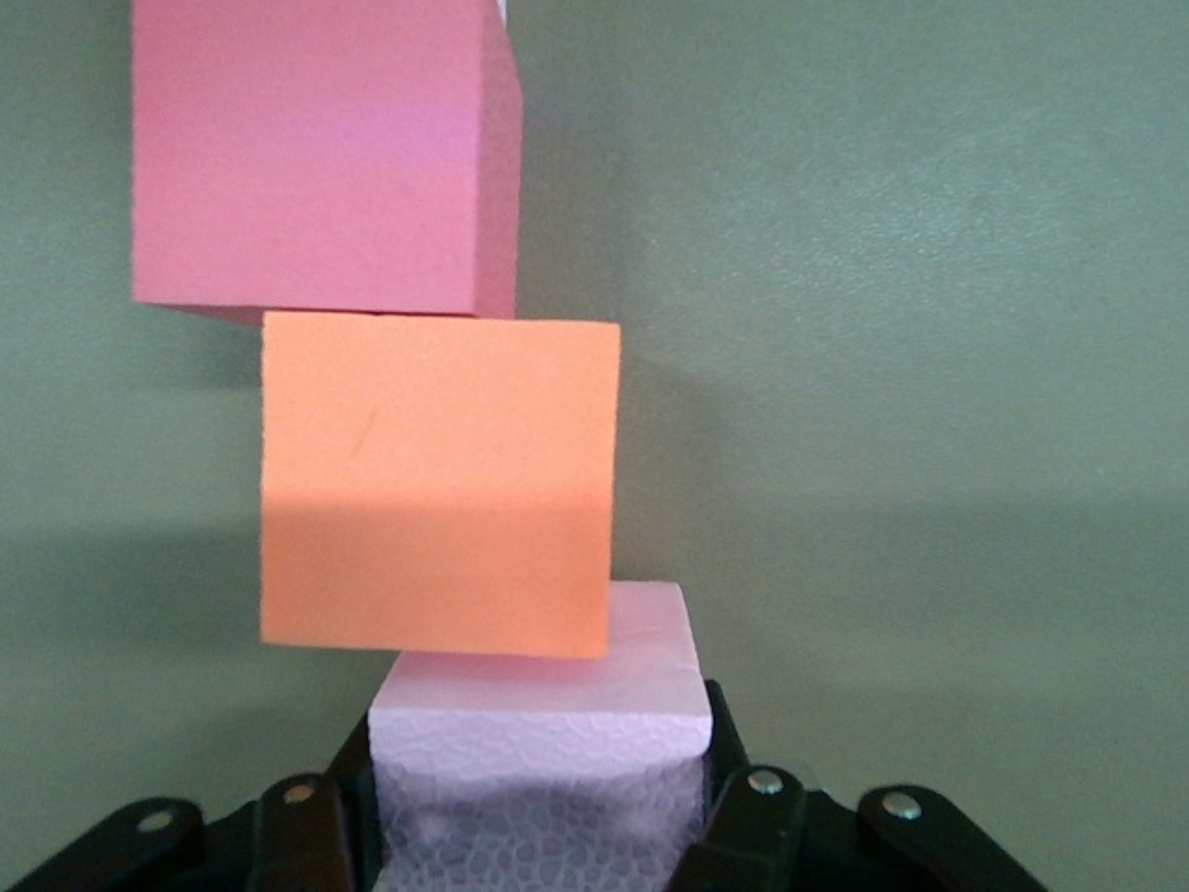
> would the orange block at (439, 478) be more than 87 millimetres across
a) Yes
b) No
b
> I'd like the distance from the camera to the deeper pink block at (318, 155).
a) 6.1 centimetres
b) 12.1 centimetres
b
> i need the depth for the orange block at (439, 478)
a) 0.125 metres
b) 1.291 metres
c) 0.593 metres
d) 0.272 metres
a
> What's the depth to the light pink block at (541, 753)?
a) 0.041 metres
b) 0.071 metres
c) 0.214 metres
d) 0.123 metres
d
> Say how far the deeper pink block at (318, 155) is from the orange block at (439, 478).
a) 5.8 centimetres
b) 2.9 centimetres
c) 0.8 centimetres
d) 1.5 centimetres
a
